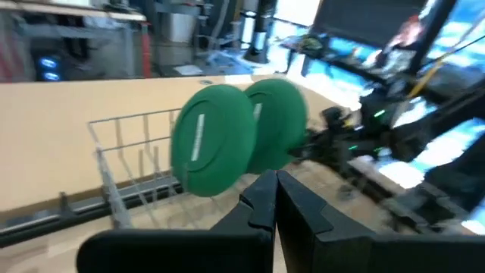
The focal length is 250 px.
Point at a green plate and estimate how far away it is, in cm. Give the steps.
Location: (214, 129)
Endpoints: (196, 195), (229, 86)
Apparent size = sqrt((229 - 196)^2 + (195 - 86)^2) = 114 px
Physical size ≈ 22.9 cm
Depth = focal length * physical size / apparent size = 250 * 22.9 / 114 = 50.2 cm
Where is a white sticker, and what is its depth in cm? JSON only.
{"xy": [195, 150], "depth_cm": 49.5}
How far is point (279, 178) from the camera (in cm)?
9.4
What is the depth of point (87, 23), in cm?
264.6
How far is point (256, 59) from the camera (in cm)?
212.7
